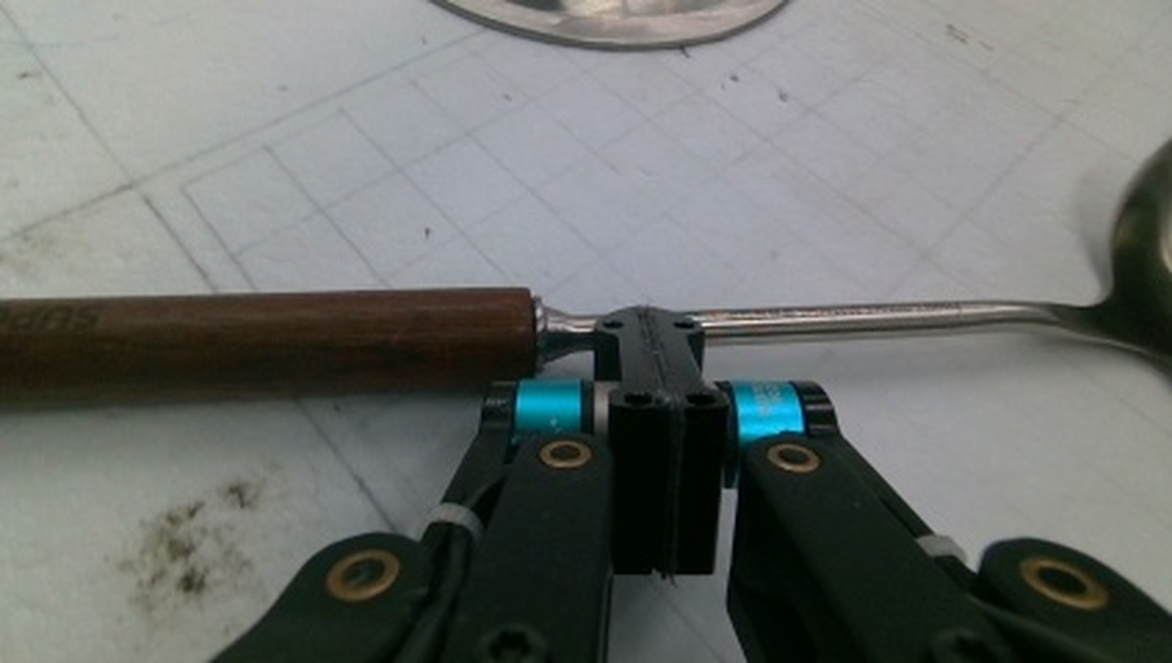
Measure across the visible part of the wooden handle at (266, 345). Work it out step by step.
Physical size ≈ 1.7 cm
Endpoints: (265, 298), (269, 394)
Size in pixels = √((269 - 265)² + (394 - 298)²) = 96 px
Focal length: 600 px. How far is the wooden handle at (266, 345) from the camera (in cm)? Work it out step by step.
Depth = focal length · physical size / size in pixels = 600 · 1.7 / 96 = 10.6 cm
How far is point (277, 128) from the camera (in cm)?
13.9
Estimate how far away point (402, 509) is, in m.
0.098
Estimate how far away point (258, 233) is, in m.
0.123
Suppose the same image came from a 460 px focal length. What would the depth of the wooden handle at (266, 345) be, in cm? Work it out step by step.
Depth = focal length · physical size / size in pixels = 460 · 1.7 / 96 = 8.1 cm
